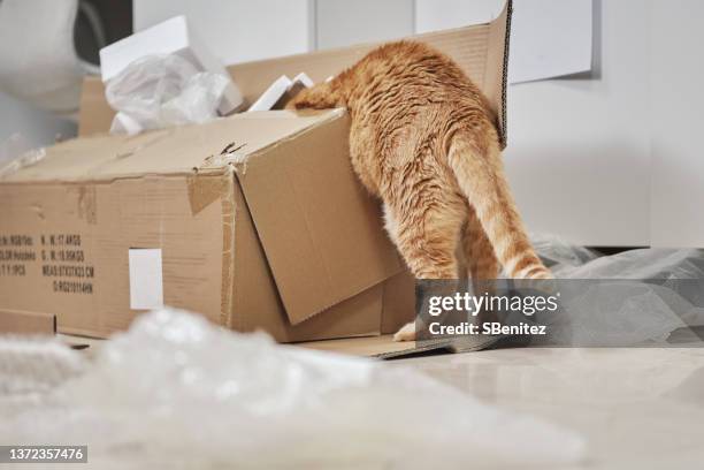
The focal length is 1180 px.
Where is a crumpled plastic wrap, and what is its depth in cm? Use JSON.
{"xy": [162, 95], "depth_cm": 204.3}
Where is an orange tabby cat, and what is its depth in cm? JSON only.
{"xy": [429, 164], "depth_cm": 169.0}
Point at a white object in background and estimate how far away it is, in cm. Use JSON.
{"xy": [165, 45], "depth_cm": 209.3}
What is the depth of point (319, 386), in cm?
106.2
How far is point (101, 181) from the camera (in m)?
1.810
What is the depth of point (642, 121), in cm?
193.9
